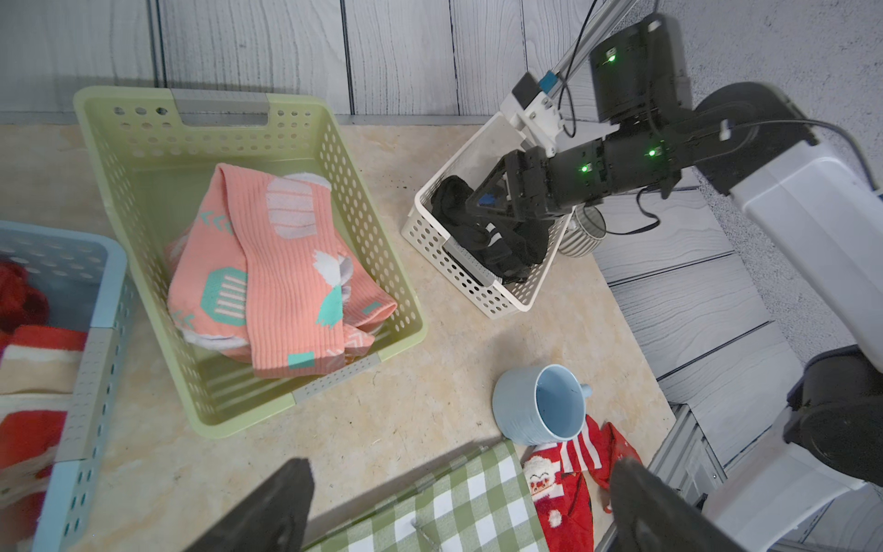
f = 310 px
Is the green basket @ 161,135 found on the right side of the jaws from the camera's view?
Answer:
nope
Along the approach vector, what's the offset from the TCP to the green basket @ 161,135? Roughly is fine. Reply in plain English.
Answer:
The axial distance from the jaws to the green basket @ 161,135 is 0.27 metres.
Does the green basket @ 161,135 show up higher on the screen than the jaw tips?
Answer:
Yep.
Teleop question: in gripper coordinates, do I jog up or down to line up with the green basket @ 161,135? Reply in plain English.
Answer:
In the gripper's own frame, pointing straight at the green basket @ 161,135 requires the gripper to move up.
